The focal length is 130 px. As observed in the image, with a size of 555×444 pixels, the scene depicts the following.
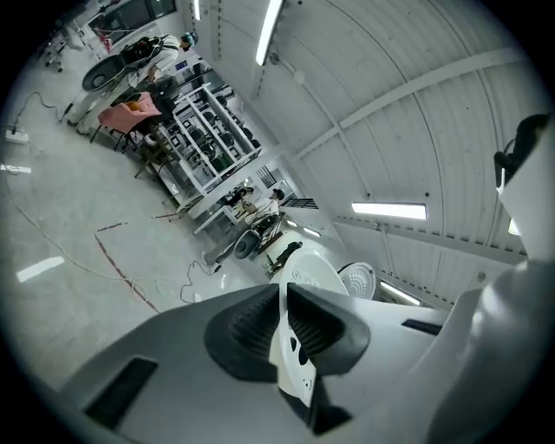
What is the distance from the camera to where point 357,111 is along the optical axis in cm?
112.2

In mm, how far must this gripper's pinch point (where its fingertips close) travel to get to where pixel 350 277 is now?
401

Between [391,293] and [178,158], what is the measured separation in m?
6.232

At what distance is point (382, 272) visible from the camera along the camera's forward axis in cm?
311.1

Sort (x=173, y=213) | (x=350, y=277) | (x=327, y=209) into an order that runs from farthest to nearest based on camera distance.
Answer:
(x=327, y=209) > (x=173, y=213) > (x=350, y=277)

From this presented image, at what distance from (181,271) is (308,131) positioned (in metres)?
2.976

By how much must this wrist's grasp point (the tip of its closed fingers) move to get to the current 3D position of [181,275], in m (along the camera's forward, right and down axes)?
(1.032, -1.062, 0.532)

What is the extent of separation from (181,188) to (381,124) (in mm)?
3509

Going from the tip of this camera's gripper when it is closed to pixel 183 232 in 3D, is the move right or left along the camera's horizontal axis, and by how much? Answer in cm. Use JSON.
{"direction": "left", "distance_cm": 151.4}

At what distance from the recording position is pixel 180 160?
1824mm

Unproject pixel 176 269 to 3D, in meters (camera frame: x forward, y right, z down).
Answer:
(1.133, -1.109, 0.521)

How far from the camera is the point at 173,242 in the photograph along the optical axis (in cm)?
137.2

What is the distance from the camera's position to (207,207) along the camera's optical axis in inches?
101.33

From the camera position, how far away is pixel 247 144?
7.387ft

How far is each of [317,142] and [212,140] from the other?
2.207m

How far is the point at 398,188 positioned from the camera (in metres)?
1.504

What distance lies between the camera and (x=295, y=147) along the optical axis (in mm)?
2894

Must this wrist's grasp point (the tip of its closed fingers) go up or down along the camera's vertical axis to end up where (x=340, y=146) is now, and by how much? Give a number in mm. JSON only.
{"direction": "up", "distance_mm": 1291}

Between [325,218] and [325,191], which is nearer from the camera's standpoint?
[325,191]

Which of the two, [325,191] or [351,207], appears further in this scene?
[325,191]

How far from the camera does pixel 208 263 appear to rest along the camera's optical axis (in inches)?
72.30

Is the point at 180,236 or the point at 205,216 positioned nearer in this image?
the point at 180,236

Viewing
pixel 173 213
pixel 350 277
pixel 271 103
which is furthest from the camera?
pixel 271 103

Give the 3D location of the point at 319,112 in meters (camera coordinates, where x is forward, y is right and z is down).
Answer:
(1.702, 0.625, -1.741)

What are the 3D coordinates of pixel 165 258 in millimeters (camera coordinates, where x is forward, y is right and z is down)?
(1070, -1195, 398)

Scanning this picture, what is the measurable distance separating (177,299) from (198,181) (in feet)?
6.482

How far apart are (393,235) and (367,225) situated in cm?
64.4
